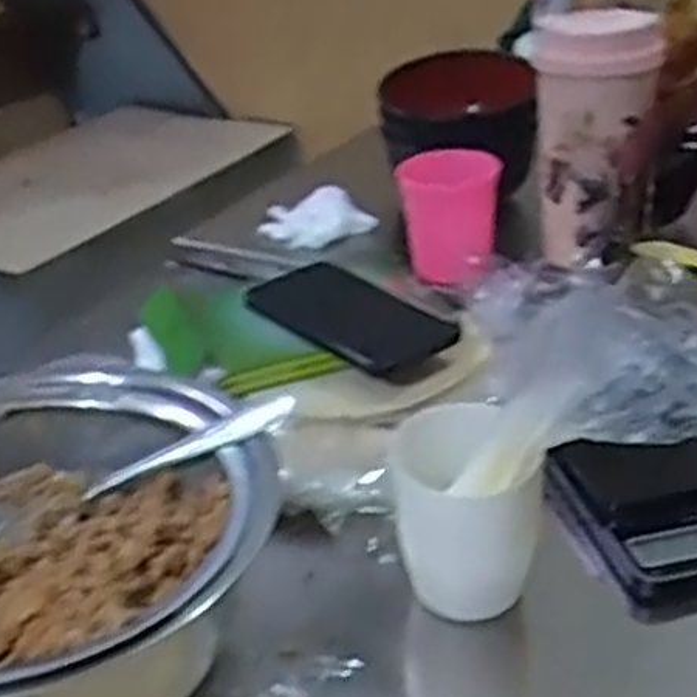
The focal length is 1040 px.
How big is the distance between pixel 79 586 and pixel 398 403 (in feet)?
0.953

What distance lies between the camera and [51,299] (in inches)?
62.00

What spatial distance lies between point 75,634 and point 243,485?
11.0 centimetres

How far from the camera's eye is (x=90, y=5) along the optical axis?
7.344 feet

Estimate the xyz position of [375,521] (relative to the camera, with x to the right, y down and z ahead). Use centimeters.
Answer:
(1.6, 10.0, 59.6)

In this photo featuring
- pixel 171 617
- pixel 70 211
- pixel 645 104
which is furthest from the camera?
pixel 70 211

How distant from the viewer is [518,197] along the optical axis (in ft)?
3.157

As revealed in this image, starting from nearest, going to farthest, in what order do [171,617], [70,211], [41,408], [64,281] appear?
[171,617] → [41,408] → [64,281] → [70,211]

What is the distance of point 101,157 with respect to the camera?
197.9cm

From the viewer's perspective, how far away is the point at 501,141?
0.898m

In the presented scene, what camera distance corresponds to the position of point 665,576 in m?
0.540

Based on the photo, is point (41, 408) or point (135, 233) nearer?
point (41, 408)

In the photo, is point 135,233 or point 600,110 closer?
point 600,110

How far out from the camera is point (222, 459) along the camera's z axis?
509mm

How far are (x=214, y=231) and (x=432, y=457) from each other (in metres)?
0.476

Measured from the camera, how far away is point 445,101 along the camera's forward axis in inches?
39.83

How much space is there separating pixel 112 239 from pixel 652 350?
1325 mm

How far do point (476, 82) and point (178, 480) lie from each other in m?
0.568

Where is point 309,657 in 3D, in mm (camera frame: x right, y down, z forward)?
(-20, 155, 517)

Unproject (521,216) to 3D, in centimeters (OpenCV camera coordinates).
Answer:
(16.3, -12.5, 98.3)

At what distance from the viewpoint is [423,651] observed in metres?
0.527

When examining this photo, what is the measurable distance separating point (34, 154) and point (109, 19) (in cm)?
49.6

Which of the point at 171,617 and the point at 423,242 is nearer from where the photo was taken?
the point at 171,617
